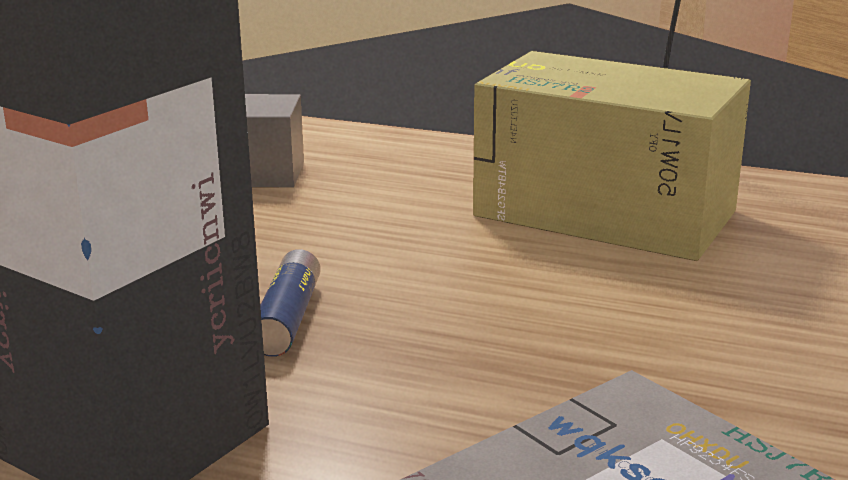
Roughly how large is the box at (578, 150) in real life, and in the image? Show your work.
True span ≈ 13.4 cm
Edge pixels: (474, 137), (739, 172)
Apparent span = √((739 − 474)² + (172 − 137)²) = 267 px
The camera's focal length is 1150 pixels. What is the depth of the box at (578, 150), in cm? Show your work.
Distance from the camera = focal length × true span ÷ apparent span = 1150 × 13.4 ÷ 267 = 57.7 cm
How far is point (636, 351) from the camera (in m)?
0.466
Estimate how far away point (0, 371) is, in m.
0.378
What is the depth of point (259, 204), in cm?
61.1
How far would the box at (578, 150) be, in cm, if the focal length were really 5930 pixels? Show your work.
Distance from the camera = focal length × true span ÷ apparent span = 5930 × 13.4 ÷ 267 = 297.6 cm
